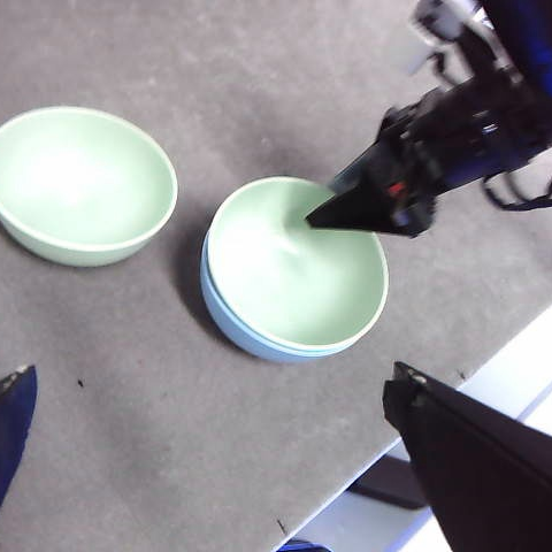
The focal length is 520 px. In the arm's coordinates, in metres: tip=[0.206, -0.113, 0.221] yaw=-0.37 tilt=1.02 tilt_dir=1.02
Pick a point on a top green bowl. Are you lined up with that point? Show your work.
Top green bowl: pixel (306, 286)
Spot straight below the gripper: (109, 541)
Gap right in the image ≈ 0.136 m
Gap up in the image ≈ 0.191 m
Image right, in the arm's axes = (cos(yaw), sin(yaw)) = (cos(-0.37), sin(-0.37)) = (0.932, -0.362)
Image up, in the arm's axes = (-sin(yaw), cos(yaw)) = (0.362, 0.932)
Move = gap right · image right + gap up · image up = 0.136 · (0.932, -0.362) + 0.191 · (0.362, 0.932) = (0.196, 0.129) m
Target = tip + move = (0.206, -0.113) + (0.196, 0.129) = (0.402, 0.016) m
Length of the move = √(0.196² + 0.129²) = 0.235 m
Lined up (within 0.02 m)? 0.235 ≥ 0.02, so no
